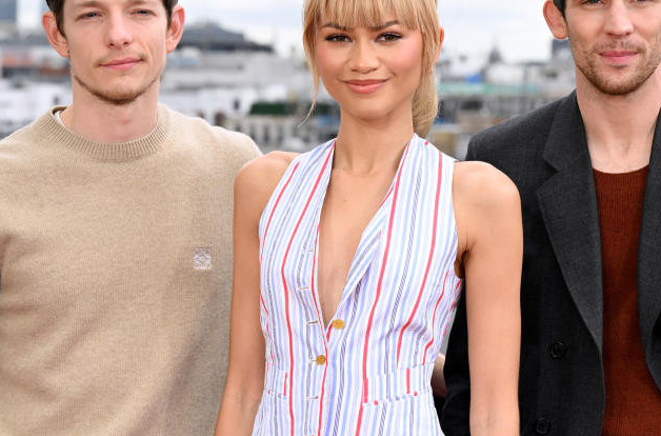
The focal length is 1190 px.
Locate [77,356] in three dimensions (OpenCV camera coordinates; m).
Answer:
(-0.64, 0.35, 3.04)

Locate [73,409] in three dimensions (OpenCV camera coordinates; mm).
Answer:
(-653, 484, 3046)

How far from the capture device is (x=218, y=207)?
3.21 metres

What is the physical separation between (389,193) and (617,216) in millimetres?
743

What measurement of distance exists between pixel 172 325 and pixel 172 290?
9 centimetres

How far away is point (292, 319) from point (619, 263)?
934 millimetres

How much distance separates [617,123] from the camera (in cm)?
311

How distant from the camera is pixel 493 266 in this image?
2.60 m

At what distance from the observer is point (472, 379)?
2664mm

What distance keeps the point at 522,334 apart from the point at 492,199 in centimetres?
65

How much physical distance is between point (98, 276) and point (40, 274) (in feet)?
0.47

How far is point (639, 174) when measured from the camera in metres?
3.09

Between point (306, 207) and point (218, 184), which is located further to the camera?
point (218, 184)

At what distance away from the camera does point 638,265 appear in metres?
2.97

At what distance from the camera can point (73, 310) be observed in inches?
120

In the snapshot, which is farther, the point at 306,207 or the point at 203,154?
the point at 203,154

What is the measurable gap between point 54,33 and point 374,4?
43.6 inches

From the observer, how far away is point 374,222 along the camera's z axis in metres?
2.61

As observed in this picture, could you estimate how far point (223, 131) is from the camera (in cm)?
344

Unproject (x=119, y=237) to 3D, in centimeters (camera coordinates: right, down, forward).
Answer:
(-55, 5, 310)
